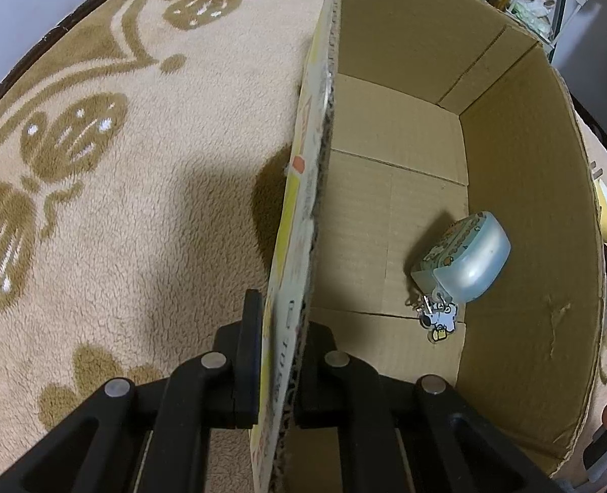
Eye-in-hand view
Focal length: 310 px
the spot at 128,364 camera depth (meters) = 0.153
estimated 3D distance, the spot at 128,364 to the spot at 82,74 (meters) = 0.251
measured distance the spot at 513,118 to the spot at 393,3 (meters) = 0.107
